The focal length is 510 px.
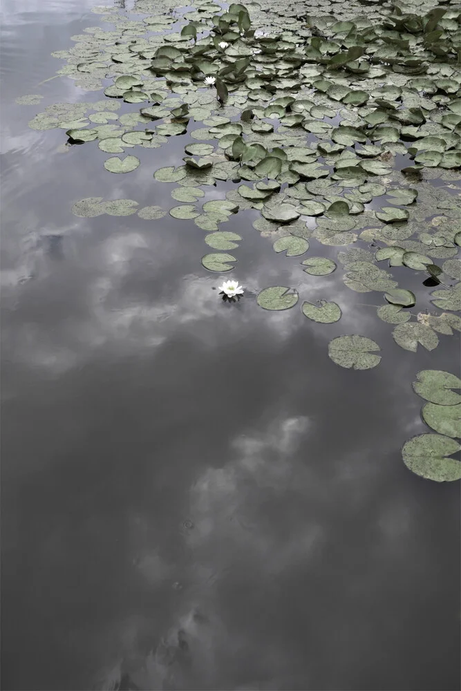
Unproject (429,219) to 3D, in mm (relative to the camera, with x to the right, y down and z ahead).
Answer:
(1219, -772, 3127)

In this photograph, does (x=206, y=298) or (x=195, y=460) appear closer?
(x=195, y=460)

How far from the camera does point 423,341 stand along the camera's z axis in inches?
92.5

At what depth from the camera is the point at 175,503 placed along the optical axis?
1.79m

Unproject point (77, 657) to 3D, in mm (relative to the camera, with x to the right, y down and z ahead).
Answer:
(-428, 871, 1425)

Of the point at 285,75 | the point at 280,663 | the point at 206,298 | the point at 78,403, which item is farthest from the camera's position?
the point at 285,75

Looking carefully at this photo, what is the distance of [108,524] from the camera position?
172cm

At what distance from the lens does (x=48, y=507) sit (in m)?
1.77

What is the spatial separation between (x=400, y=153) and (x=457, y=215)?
93 cm

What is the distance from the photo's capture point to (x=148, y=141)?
3.96 meters

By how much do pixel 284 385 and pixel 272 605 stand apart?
0.91 m

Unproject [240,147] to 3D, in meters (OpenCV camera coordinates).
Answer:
(0.07, -1.41, 3.64)

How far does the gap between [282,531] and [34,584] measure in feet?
2.63

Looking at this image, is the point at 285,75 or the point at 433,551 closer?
the point at 433,551

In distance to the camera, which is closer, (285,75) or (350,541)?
(350,541)

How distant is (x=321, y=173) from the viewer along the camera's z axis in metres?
3.48

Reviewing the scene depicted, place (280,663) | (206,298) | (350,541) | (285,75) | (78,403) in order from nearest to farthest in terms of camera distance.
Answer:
(280,663), (350,541), (78,403), (206,298), (285,75)

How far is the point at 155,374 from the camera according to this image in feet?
7.39

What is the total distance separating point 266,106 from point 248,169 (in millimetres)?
1305

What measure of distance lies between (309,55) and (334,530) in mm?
5183

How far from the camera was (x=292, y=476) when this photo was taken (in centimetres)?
189

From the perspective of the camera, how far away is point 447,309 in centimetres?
251

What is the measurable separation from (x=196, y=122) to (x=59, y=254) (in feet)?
6.66
